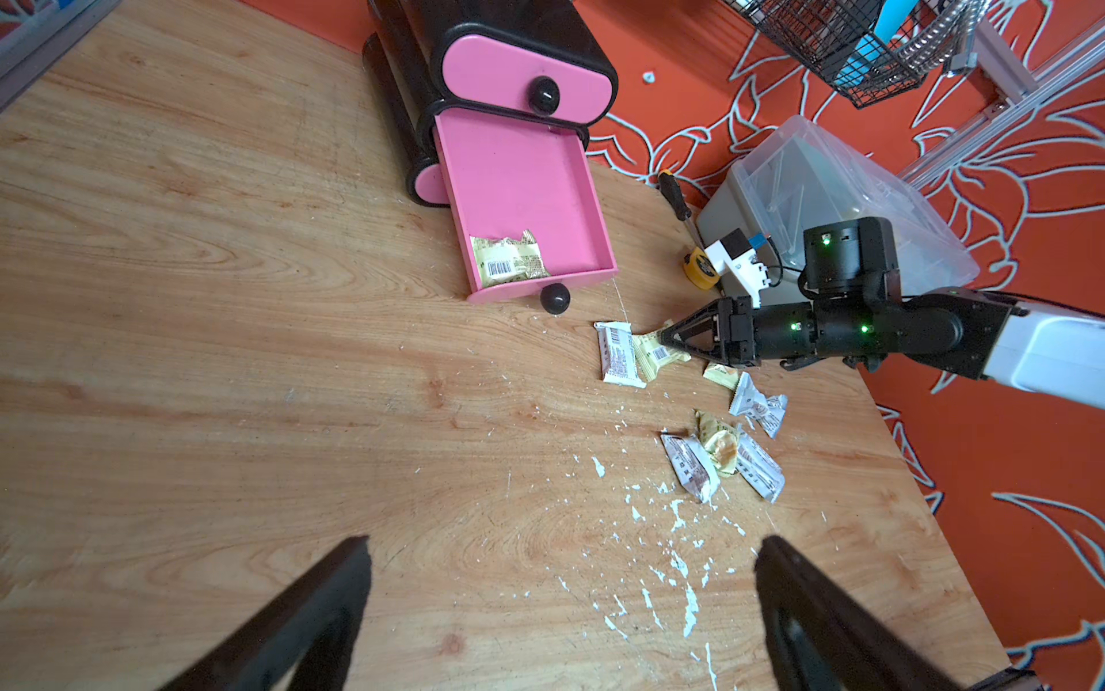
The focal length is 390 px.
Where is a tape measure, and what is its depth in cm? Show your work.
Position in the image: (700, 272)
Opposite edges: (688, 253), (711, 288)
Apparent span = √((711 − 688)² + (288 − 253)²) = 42 px
Real span ≈ 6.1 cm
Depth = focal length × real span / apparent span = 390 × 6.1 / 42 = 56.6 cm
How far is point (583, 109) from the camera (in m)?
0.389
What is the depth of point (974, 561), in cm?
59.6
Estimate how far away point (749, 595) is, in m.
0.374
